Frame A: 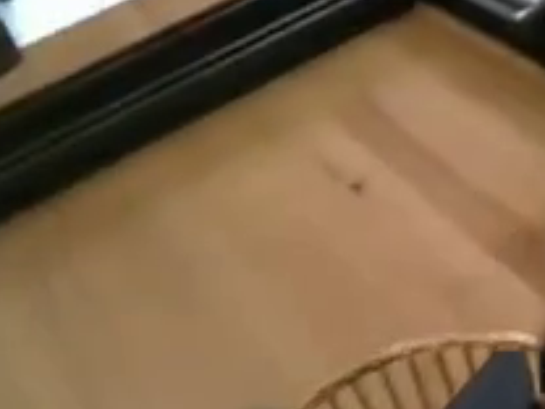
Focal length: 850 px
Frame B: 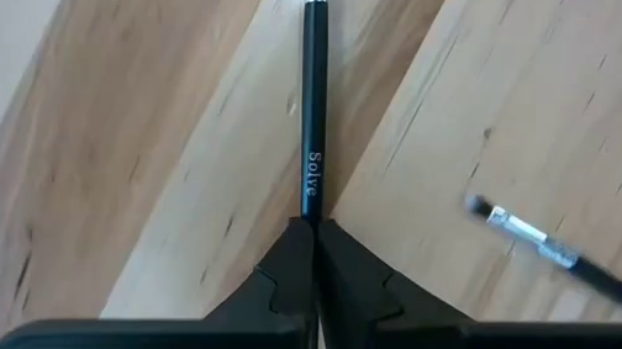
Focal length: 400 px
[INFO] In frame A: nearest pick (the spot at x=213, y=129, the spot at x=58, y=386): the spot at x=58, y=386
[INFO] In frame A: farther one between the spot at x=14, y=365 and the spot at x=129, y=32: the spot at x=129, y=32
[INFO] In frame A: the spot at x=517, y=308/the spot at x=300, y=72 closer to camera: the spot at x=517, y=308
